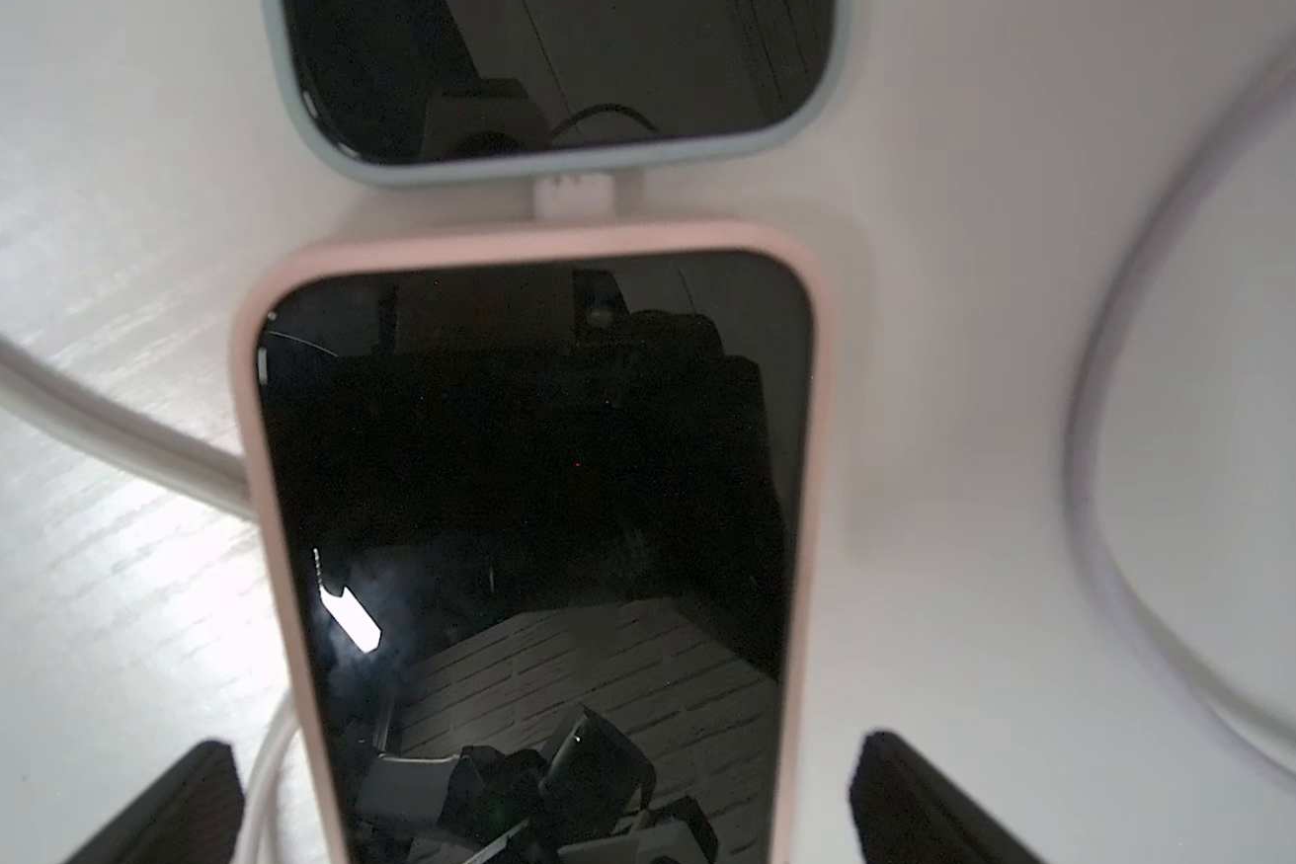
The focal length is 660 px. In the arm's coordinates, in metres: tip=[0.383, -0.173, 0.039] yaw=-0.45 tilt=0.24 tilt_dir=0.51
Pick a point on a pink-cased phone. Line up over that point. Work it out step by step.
Pink-cased phone: at (571, 242)
Where the gripper would land: (546, 700)
Error right in the picture ≈ 0.004 m
Error up in the picture ≈ 0.067 m
Picture right, in the arm's axes = (cos(yaw), sin(yaw)) = (cos(-0.45), sin(-0.45)) = (0.900, -0.435)
Picture up, in the arm's axes = (-sin(yaw), cos(yaw)) = (0.435, 0.900)
Move = error right × picture right + error up × picture up = 0.004 × (0.900, -0.435) + 0.067 × (0.435, 0.900) = (0.033, 0.059) m
Target = tip + move = (0.383, -0.173) + (0.033, 0.059) = (0.416, -0.114) m
Length of the move = √(0.033² + 0.059²) = 0.068 m
Lined up to begin with (within 0.02 m)? 0.068 ≥ 0.02, so no
